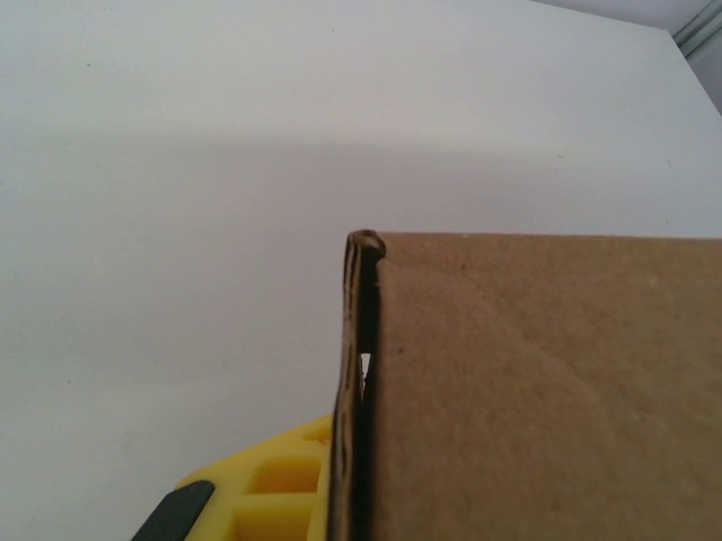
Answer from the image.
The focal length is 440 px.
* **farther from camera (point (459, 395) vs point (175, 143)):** point (175, 143)
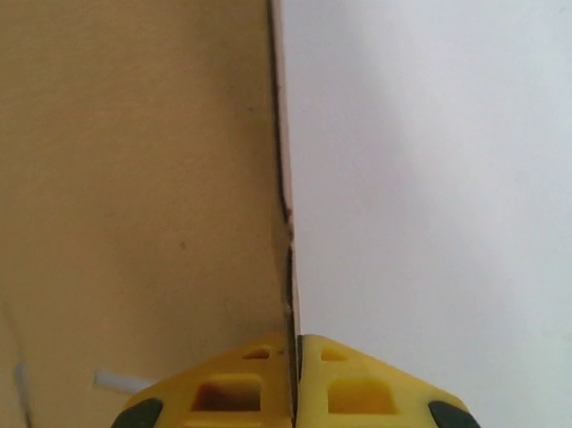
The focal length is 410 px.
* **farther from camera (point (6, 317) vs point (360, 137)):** point (360, 137)
